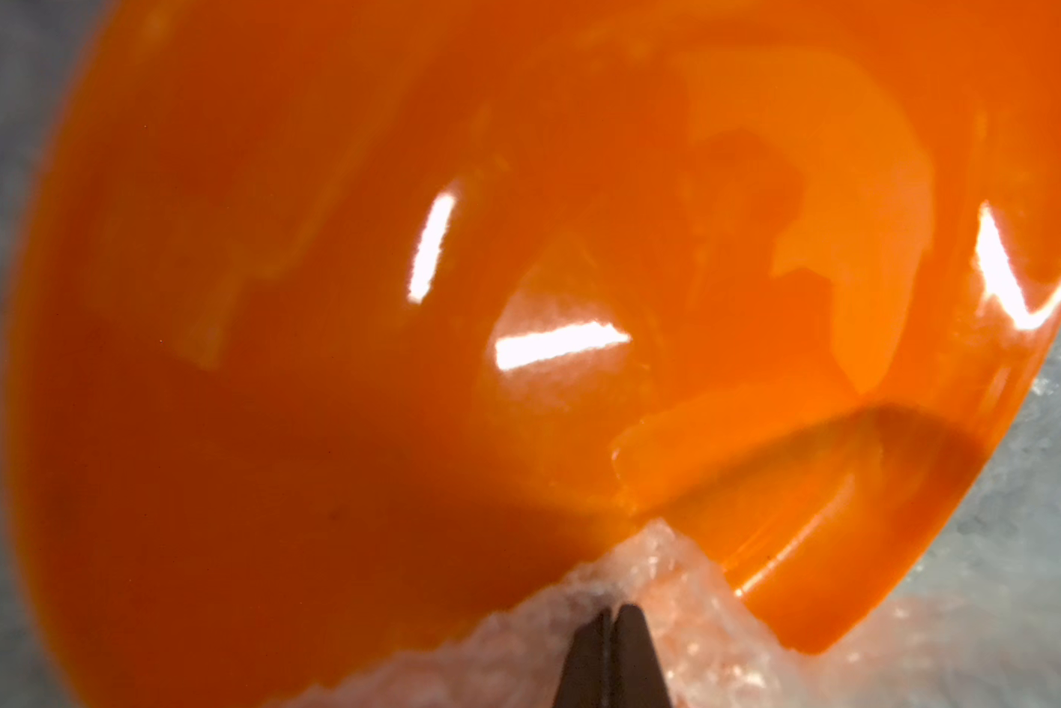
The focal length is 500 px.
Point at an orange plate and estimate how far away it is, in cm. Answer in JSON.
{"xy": [418, 298], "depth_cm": 6.1}
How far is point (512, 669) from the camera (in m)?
0.09
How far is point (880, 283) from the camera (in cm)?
9.3
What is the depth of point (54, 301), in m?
0.04
